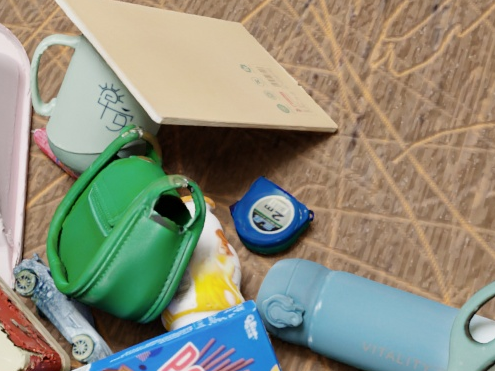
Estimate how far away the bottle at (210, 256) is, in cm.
68.4
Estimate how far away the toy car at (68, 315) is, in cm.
68.5
